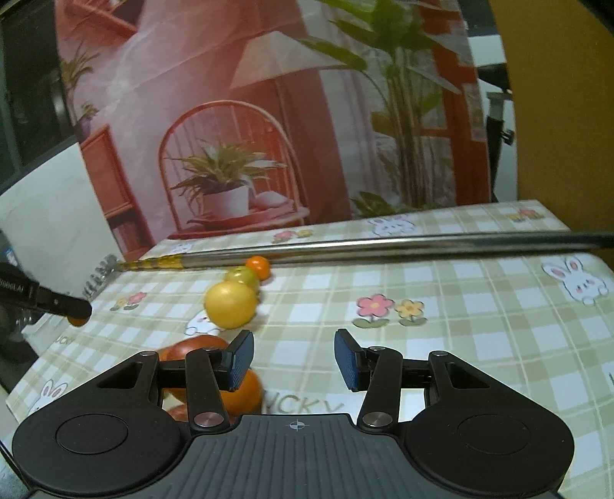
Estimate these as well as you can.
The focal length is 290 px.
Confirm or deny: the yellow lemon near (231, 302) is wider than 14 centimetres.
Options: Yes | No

No

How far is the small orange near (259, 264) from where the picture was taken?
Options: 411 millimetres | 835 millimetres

411 millimetres

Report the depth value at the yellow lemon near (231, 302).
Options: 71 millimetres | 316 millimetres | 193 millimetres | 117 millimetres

316 millimetres

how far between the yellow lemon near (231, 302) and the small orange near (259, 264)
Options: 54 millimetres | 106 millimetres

106 millimetres

